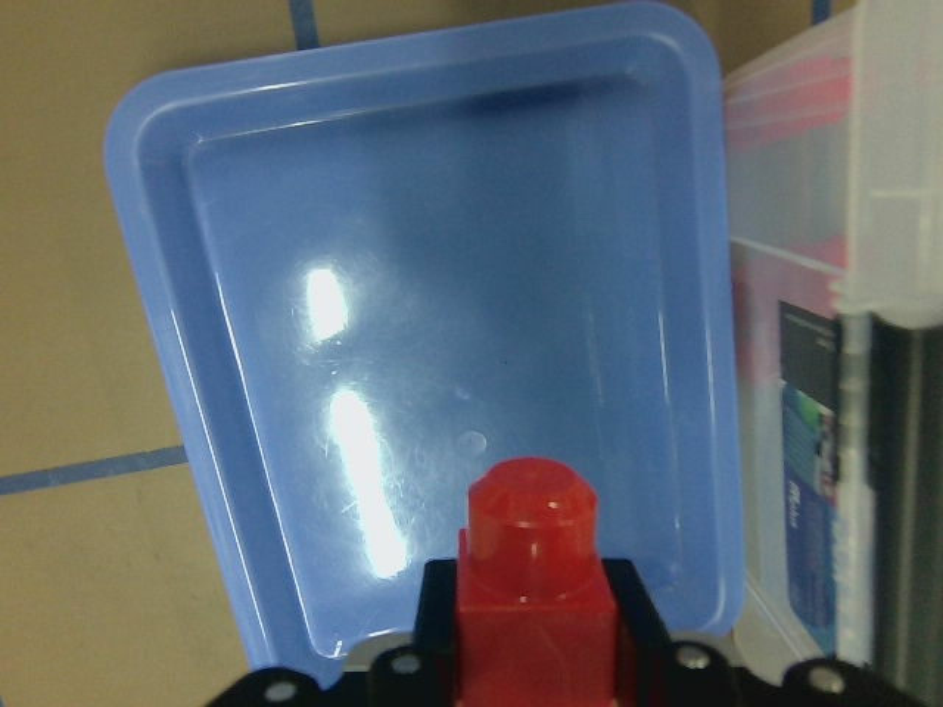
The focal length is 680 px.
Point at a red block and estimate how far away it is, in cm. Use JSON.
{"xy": [538, 617], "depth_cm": 13.2}
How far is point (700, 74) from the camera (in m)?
0.295
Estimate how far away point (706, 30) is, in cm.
32.3
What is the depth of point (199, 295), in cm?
31.8
